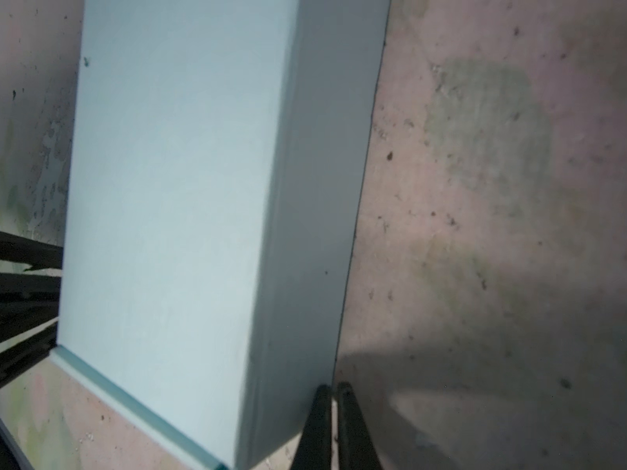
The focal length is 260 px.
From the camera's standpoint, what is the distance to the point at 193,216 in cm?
8.5

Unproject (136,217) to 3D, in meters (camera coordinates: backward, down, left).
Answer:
(-0.099, -0.006, 0.063)

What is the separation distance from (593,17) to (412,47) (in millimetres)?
47

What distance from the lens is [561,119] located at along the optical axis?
0.232ft

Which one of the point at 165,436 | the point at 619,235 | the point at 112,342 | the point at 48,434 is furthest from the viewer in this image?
the point at 48,434

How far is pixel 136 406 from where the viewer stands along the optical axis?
94 mm

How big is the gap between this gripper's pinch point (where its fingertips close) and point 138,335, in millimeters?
70

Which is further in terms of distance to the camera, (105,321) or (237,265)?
(105,321)

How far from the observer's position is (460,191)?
82 millimetres

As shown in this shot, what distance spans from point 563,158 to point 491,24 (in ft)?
0.144

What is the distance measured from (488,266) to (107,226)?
136mm

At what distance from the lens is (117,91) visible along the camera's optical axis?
105 millimetres

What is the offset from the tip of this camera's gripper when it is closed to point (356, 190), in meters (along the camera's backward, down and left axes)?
(-0.003, -0.069, -0.010)

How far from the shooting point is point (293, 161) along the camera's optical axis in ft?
0.242

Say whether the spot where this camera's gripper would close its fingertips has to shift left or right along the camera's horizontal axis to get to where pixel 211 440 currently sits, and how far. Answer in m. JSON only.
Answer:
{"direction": "left", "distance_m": 0.035}

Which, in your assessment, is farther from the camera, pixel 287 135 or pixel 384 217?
pixel 384 217

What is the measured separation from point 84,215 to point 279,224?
0.306ft

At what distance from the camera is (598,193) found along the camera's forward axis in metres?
0.066

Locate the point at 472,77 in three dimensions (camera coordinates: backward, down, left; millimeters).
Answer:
(-82, -46, -50)

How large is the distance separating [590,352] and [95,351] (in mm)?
167

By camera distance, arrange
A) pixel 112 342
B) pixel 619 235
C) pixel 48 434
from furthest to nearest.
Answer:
pixel 48 434
pixel 112 342
pixel 619 235

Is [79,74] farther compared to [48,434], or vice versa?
[48,434]

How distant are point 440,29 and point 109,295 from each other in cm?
14.8

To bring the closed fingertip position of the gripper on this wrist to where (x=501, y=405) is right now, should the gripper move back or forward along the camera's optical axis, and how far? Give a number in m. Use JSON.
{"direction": "back", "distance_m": 0.018}

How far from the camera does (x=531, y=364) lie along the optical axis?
0.071 m

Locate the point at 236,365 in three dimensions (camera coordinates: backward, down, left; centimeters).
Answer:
(-7.4, 3.4, 2.1)

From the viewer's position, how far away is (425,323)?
0.085 m
